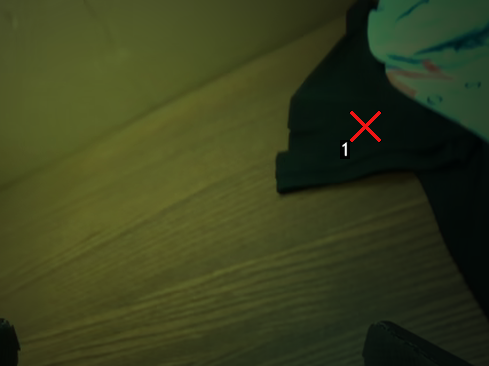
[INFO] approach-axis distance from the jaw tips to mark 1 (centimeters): 26.1
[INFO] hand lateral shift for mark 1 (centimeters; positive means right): 15.6
